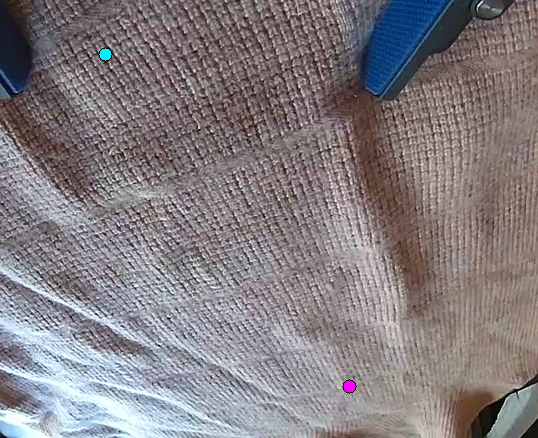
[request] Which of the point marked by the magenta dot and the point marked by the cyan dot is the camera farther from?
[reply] the point marked by the magenta dot
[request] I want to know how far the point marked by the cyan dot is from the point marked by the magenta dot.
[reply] 23.5 cm
